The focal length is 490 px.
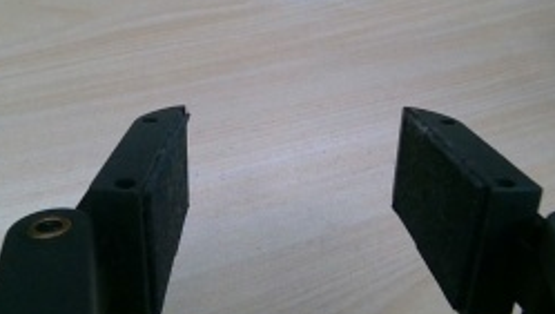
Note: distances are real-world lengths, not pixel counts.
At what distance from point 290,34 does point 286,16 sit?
0.041 feet

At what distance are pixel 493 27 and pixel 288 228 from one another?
0.167m

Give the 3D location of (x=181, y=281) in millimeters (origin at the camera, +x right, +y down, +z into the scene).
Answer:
(-31, 41, 158)

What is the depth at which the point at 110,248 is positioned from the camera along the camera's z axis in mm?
78

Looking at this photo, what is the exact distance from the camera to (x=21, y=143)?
0.176 metres

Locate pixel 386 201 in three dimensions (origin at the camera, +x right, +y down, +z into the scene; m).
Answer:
(0.042, 0.017, 0.188)

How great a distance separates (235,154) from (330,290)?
6.2cm

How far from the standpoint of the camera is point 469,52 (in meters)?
0.244

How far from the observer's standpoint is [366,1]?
253 mm

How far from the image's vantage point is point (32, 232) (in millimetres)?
70

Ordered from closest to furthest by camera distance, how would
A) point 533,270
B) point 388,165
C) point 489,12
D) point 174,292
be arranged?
point 533,270 < point 174,292 < point 388,165 < point 489,12

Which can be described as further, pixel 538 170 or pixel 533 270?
pixel 538 170

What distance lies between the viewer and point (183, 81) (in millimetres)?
204

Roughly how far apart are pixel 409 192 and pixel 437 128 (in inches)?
0.74

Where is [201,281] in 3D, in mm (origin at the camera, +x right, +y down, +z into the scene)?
(-25, 41, 159)

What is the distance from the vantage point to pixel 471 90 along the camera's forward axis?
0.752 feet

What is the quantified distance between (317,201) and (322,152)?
22mm

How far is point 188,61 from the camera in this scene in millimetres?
210

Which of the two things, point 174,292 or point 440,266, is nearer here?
point 440,266

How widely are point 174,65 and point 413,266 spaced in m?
0.126

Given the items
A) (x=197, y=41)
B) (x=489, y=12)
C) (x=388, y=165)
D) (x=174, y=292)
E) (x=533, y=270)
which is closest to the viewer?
(x=533, y=270)

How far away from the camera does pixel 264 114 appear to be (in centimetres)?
20.1

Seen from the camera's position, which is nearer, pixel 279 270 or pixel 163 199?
pixel 163 199
